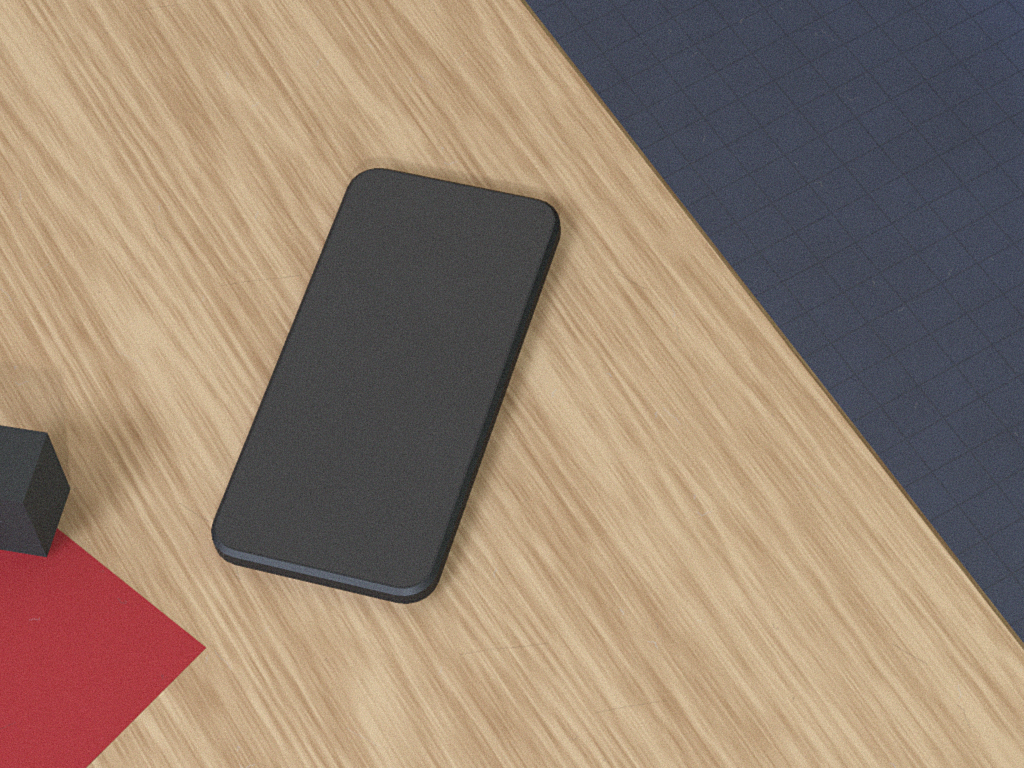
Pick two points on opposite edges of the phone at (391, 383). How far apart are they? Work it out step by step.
True span ≈ 7.0 cm
Edges: (284, 345), (495, 420)
Span in the image = sqrt((495 - 284)^2 + (420 - 345)^2) = 224 px
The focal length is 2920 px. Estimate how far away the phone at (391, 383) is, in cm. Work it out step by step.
Depth = focal length * true span / span in the image = 2920 * 7.0 / 224 = 91.2 cm
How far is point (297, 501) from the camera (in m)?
0.855
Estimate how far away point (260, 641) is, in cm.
84.0
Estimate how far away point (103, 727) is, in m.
0.829
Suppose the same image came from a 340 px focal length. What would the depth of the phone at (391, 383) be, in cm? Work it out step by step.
Depth = focal length * true span / span in the image = 340 * 7.0 / 224 = 10.6 cm
